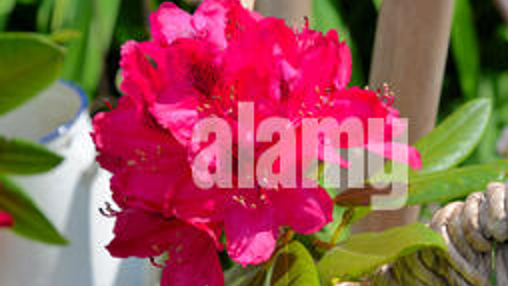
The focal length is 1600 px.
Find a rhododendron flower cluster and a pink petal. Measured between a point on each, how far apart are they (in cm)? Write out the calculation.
Rhododendron flower cluster: pixel (223, 149), depth ≈ 70.9 cm
Pink petal: pixel (141, 235), depth ≈ 74.6 cm
Difference across the image ≈ 5.6 cm
Depth difference = 74.6 - 70.9 = 3.7 cm
Straight-line distance = sqrt(difference across the image^2 + depth difference^2) = sqrt(5.6^2 + 3.7^2) = 6.7 cm
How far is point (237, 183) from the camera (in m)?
0.717
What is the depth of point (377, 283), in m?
0.769
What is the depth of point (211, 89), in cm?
72.0
